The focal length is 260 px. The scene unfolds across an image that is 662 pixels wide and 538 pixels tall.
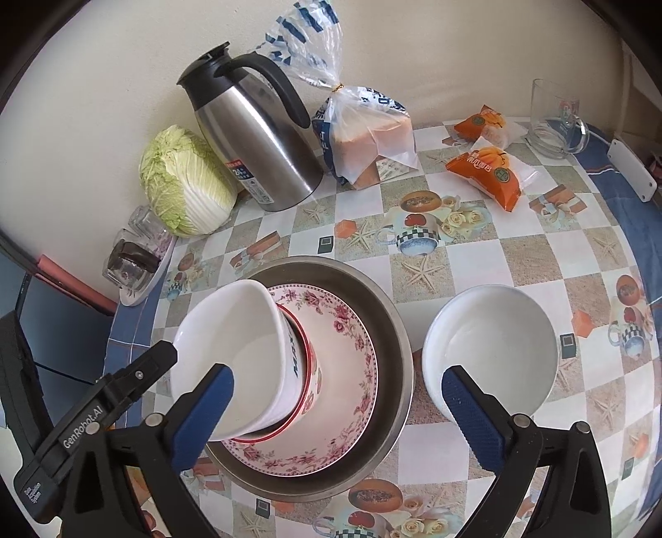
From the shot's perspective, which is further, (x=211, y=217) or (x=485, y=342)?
(x=211, y=217)

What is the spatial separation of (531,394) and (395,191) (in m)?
0.289

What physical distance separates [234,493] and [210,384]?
0.264 m

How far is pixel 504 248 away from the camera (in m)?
0.235

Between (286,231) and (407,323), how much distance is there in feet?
0.721

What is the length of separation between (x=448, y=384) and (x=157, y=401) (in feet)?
1.461

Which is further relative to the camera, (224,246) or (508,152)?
(224,246)

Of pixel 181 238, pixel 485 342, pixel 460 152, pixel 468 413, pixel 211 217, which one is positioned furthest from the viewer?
pixel 181 238

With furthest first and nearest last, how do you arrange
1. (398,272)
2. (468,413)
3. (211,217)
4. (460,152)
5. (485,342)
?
1. (211,217)
2. (460,152)
3. (398,272)
4. (485,342)
5. (468,413)

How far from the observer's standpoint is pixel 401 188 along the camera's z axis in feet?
1.048

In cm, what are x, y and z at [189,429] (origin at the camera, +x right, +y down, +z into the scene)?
(-4.9, 4.6, 6.6)

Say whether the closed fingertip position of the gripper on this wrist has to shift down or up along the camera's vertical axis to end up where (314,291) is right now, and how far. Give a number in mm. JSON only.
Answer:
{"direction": "up", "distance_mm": 37}

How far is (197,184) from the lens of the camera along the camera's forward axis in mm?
331

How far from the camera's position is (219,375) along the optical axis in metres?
0.095

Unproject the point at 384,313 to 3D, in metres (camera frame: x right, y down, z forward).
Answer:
(0.040, 0.018, 0.202)

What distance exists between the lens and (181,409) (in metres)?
0.071

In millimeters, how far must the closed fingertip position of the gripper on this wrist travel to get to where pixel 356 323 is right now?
82

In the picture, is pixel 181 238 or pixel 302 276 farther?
pixel 181 238

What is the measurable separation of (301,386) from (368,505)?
0.156 meters

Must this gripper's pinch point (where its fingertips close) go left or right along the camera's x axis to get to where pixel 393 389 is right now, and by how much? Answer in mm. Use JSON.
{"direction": "right", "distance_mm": 42}

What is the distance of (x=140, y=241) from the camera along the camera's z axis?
0.494 m

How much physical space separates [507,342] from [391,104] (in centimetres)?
31.1

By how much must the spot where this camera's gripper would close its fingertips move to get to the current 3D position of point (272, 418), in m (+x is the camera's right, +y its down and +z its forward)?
(-0.038, 0.037, 0.003)

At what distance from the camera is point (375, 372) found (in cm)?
18.4

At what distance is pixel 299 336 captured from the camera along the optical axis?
17.2cm

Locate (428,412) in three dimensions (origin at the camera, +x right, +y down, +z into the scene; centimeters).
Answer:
(8.5, 11.0, 20.3)

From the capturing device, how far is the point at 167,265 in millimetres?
469
